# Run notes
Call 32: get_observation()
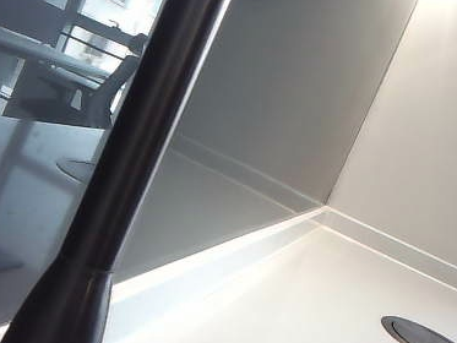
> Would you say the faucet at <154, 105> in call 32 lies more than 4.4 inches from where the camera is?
Yes
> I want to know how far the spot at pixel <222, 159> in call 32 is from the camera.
24.5 inches
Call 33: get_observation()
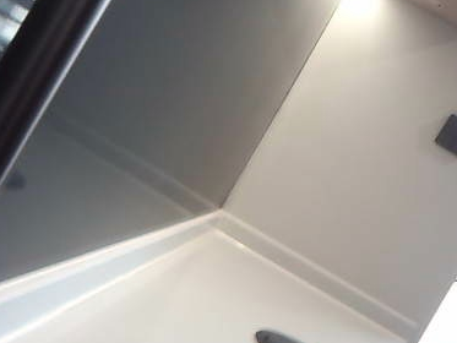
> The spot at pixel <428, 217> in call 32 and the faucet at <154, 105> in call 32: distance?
48.1 inches
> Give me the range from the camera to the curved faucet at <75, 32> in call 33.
8.7 inches
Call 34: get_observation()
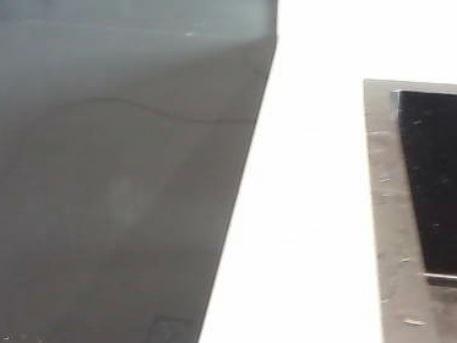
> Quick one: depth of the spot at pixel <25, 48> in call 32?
11.5 inches
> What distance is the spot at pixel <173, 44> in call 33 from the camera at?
24.4 inches
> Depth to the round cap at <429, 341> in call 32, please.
32.3 inches
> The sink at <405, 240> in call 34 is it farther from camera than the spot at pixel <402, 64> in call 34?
No
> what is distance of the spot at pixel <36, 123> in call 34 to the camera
28.3 inches
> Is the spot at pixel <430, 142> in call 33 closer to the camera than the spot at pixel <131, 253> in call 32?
No
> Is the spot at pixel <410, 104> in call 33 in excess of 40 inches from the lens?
Yes
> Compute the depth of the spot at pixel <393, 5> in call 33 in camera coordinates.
53.4 inches
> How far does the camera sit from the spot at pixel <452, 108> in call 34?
17.9 inches
